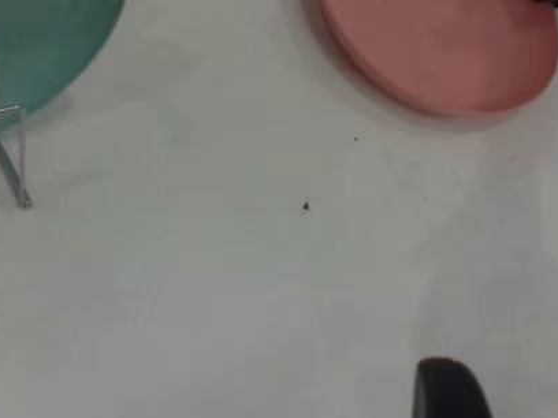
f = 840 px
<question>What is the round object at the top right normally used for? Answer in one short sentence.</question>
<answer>It is normally used for serving or holding food.</answer>
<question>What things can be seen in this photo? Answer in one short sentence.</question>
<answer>A pinkish-red plate, part of a round green dish, a bent metal wire piece, and a few dark specks lie on a pale surface, with dark gripper parts at the edges.</answer>
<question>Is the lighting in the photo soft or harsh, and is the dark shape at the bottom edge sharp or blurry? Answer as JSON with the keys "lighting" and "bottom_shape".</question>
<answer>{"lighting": "soft", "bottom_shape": "blurry"}</answer>
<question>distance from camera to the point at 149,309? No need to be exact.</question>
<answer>45 centimetres</answer>
